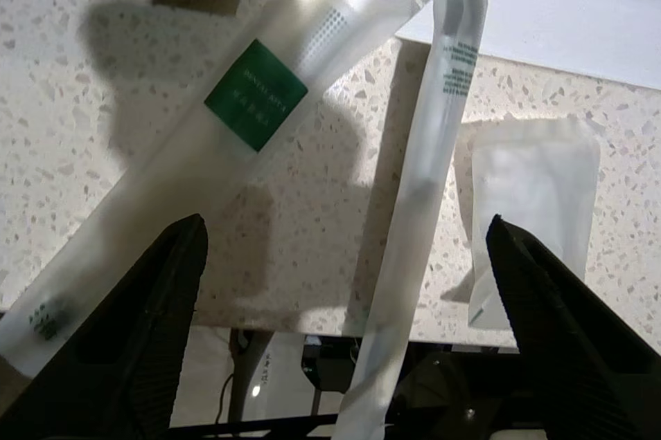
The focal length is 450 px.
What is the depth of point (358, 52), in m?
0.16
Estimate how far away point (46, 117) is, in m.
0.16
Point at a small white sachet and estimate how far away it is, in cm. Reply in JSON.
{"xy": [533, 200], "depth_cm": 17.5}
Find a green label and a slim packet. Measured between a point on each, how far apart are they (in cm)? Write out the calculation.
Green label: pixel (256, 96), depth ≈ 15.2 cm
Slim packet: pixel (422, 207), depth ≈ 16.9 cm
Gap in the image plane ≈ 7.0 cm
Depth gap = 16.9 − 15.2 = 1.7 cm
Straight-line distance = √(gap in the image plane² + depth gap²) = √(7.0² + 1.7²) = 7.2 cm
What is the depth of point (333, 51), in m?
0.16
